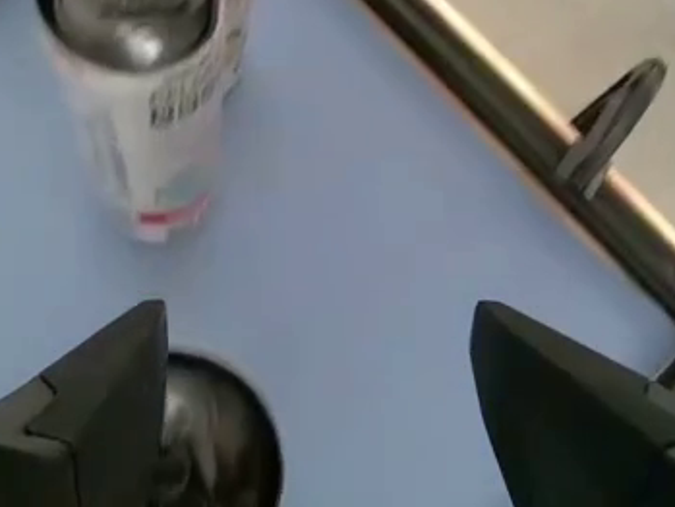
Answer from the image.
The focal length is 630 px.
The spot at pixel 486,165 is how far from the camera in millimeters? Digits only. 364
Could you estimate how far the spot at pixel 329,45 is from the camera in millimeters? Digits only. 364
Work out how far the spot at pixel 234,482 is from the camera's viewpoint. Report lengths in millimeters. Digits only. 136
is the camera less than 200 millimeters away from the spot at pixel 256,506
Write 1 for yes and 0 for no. 1
